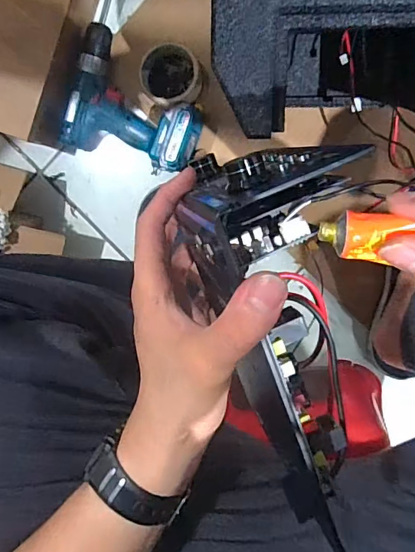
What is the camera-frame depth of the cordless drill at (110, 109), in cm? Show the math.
Edges: (71, 90), (202, 124)
Real size across the view ≈ 20.0 cm
Size in the image = √((202 - 71)² + (124 - 90)²) = 135 px
Focal length ≈ 450 px
Distance = focal length × real size / size in the image = 450 × 20.0 / 135 = 66.7 cm
